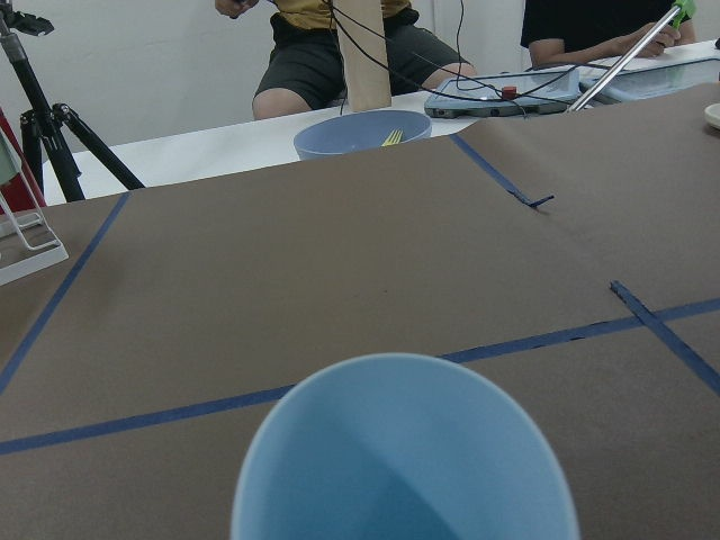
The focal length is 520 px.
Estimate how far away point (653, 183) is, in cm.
45.8
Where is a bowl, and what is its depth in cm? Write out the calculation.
Pixel: (353, 132)
Edges: (294, 143), (427, 118)
Apparent size = √((427 − 294)² + (143 − 118)²) = 135 px
Actual size ≈ 19.5 cm
Distance from the camera = focal length × actual size ÷ apparent size = 520 × 19.5 ÷ 135 = 75.1 cm
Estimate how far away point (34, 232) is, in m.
0.541
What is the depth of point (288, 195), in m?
0.551
